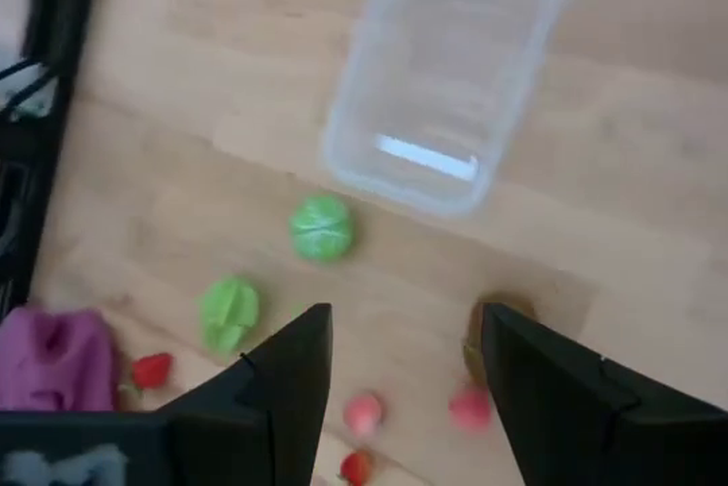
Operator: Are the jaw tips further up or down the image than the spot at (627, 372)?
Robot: up
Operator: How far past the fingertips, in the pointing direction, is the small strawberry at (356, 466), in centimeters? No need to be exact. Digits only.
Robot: 17
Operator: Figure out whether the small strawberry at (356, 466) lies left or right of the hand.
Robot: left
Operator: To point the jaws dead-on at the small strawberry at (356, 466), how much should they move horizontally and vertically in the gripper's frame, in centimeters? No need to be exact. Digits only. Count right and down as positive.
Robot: -2, 23
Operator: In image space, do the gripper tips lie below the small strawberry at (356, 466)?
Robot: no
